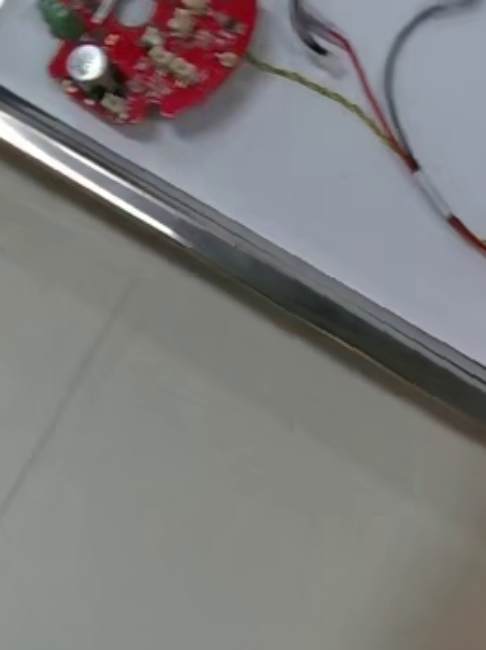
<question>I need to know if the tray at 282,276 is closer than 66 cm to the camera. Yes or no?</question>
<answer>yes</answer>
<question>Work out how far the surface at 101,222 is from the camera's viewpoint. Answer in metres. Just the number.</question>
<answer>0.322</answer>
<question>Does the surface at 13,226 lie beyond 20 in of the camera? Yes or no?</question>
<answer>no</answer>
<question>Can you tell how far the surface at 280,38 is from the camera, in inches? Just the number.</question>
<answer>12.8</answer>
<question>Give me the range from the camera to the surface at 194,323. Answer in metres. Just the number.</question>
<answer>0.314</answer>
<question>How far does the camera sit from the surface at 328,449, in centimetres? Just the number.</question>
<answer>30.5</answer>
